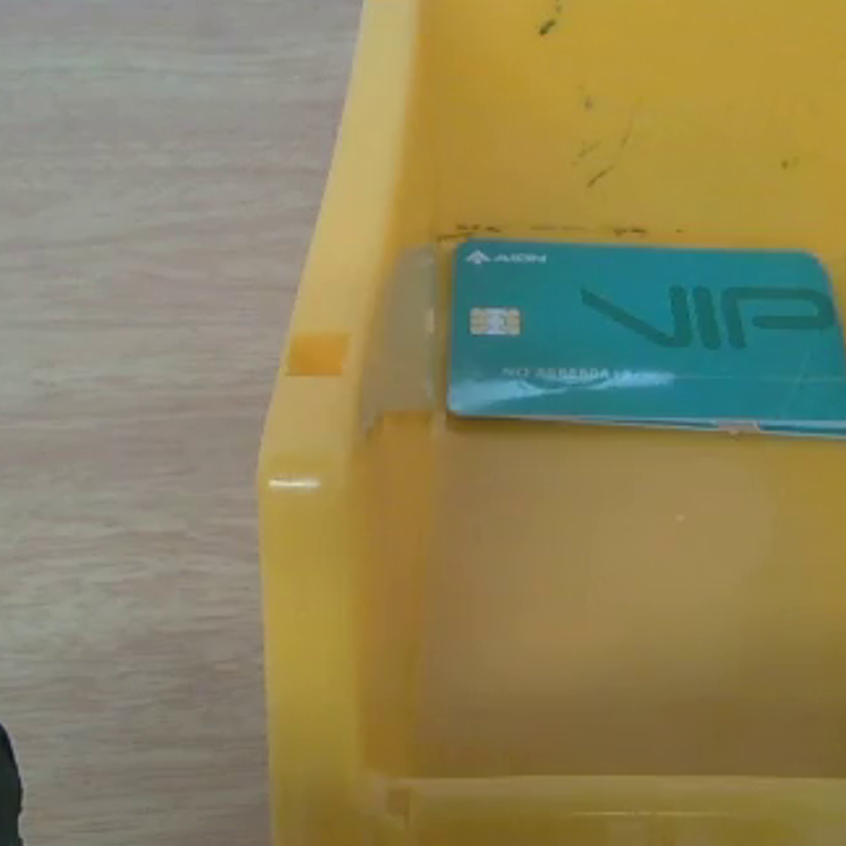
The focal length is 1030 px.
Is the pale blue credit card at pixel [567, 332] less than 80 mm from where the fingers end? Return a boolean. false
